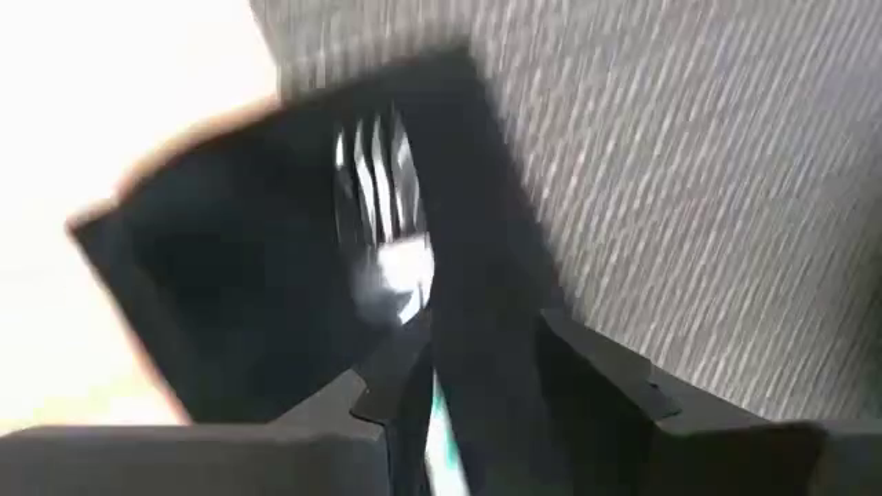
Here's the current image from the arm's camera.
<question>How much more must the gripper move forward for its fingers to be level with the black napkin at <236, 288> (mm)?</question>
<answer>20 mm</answer>
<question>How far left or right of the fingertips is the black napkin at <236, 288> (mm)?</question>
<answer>70 mm to the left</answer>
